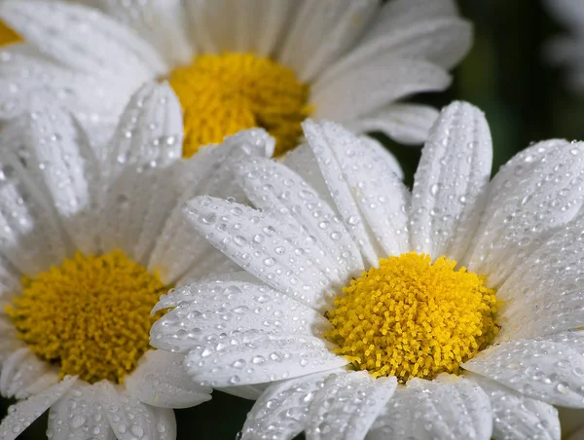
By my estimate, the yellow disc floret at 413,318 is eleven centimetres from the camera.
The white petal at 230,313 appears at a camera distance of eleven centimetres.
